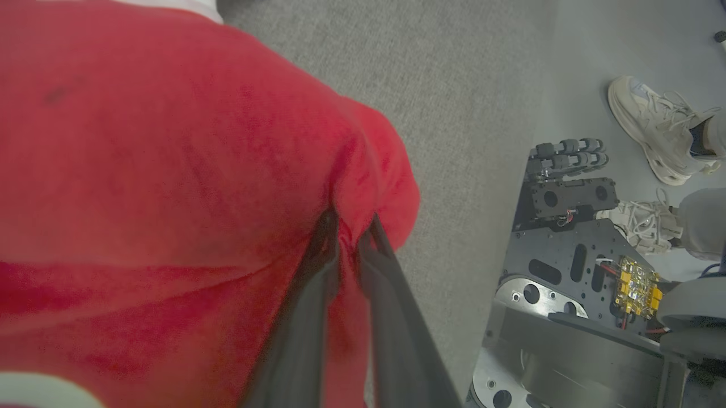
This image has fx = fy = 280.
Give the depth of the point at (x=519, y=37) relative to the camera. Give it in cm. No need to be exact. About 20 centimetres.
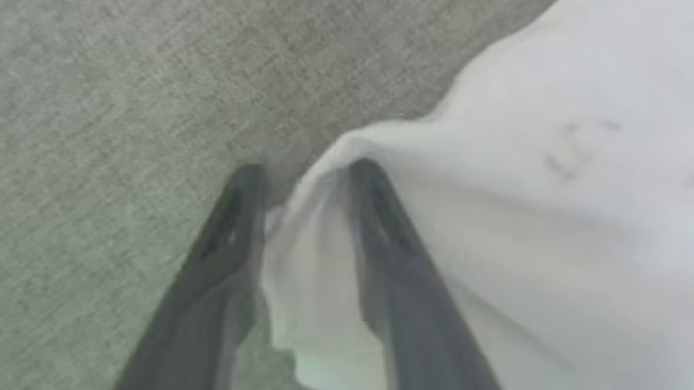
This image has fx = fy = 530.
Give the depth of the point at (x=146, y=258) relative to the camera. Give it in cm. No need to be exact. About 11 centimetres.
